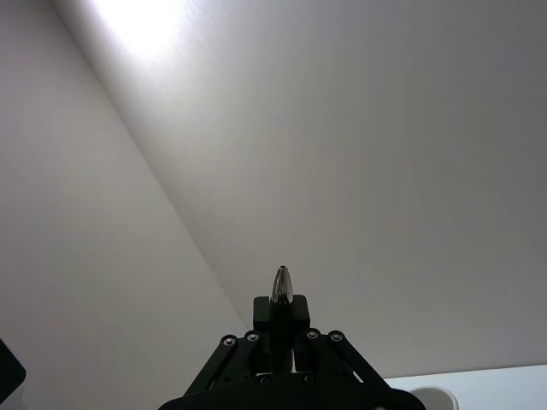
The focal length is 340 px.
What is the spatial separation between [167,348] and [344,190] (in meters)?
0.639

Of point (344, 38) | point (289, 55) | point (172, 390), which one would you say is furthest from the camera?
point (172, 390)

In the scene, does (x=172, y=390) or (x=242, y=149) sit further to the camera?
(x=172, y=390)

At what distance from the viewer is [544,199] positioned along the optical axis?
1.082 ft

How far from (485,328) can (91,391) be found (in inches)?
31.24

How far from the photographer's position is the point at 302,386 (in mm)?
103

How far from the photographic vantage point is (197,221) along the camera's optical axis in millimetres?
956

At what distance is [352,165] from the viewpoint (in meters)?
0.488

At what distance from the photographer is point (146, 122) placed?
37.81 inches

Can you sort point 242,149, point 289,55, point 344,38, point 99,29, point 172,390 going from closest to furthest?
point 344,38, point 289,55, point 242,149, point 172,390, point 99,29

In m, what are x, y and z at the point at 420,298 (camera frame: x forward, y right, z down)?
(0.487, 0.216, 0.136)

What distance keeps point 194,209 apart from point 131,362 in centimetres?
41.1

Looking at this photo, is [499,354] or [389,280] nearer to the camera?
[499,354]

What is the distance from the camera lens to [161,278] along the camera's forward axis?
0.918 metres

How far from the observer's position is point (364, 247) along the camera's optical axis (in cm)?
53.0

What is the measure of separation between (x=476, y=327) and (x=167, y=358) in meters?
0.708

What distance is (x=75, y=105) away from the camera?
994 millimetres

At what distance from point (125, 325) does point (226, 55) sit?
676 mm

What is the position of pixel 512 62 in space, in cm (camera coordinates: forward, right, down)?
(30.8, 22.3, -13.2)

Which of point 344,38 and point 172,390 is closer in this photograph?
point 344,38

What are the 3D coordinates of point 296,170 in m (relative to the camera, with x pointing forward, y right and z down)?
(0.578, 0.042, -0.060)

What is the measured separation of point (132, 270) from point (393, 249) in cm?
68.9

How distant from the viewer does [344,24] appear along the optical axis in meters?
0.416
